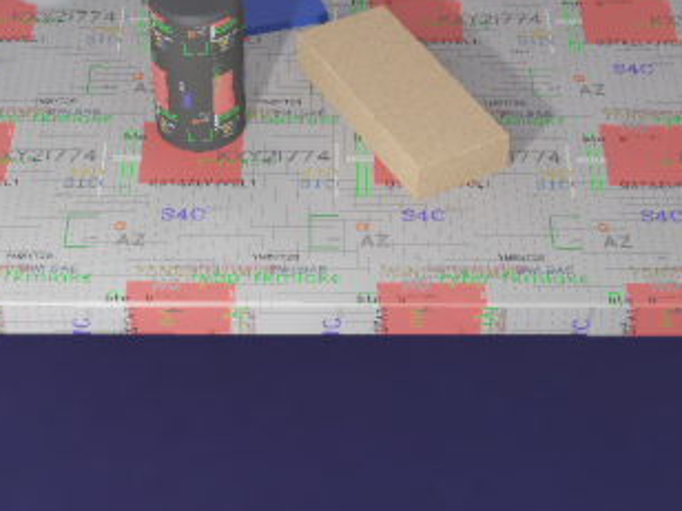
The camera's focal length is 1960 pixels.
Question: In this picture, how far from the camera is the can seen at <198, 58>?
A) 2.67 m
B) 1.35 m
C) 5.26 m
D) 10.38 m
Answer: B)

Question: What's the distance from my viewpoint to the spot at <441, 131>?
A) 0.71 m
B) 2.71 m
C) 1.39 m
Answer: C)

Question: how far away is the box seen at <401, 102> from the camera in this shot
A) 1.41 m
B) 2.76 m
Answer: A)

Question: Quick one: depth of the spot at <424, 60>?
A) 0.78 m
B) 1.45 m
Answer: B)

